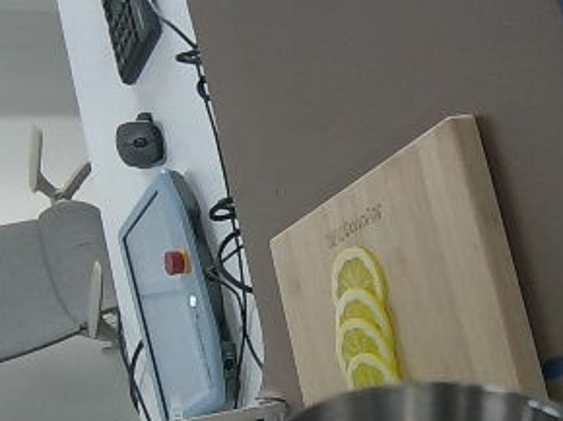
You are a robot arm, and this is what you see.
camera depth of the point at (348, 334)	56.8 centimeters.
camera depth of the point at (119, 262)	134.9 centimeters.
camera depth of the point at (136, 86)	125.9 centimeters.
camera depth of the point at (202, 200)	109.2 centimeters.
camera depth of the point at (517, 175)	46.3 centimeters.
